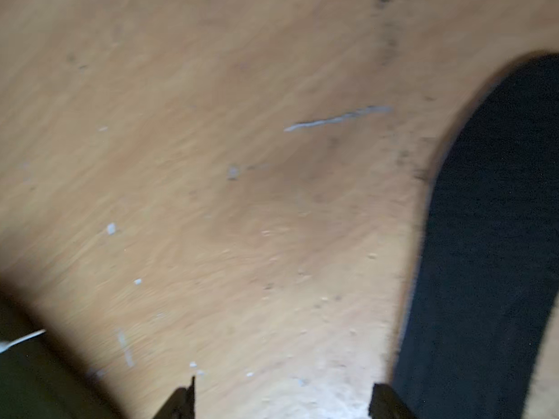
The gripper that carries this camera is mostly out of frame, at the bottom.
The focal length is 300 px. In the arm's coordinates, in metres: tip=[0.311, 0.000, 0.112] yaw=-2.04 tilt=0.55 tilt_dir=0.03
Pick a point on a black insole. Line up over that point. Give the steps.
Black insole: at (518, 191)
Spot straight below the gripper: (318, 316)
Error right in the picture ~ 0.107 m
Error up in the picture ~ 0.072 m
Picture right, in the arm's axes = (cos(yaw), sin(yaw)) = (cos(-2.04), sin(-2.04)) = (-0.452, -0.892)
Picture up, in the arm's axes = (-sin(yaw), cos(yaw)) = (0.892, -0.452)
Move = error right * picture right + error up * picture up = 0.107 * (-0.452, -0.892) + 0.072 * (0.892, -0.452) = (0.016, -0.128) m
New position = tip + move = (0.311, 0.000) + (0.016, -0.128) = (0.327, -0.128) m
Distance to move = sqrt(0.016**2 + (-0.128)**2) = 0.129 m
Lined up to begin with (within 0.02 m)? 0.129 >= 0.02, so no
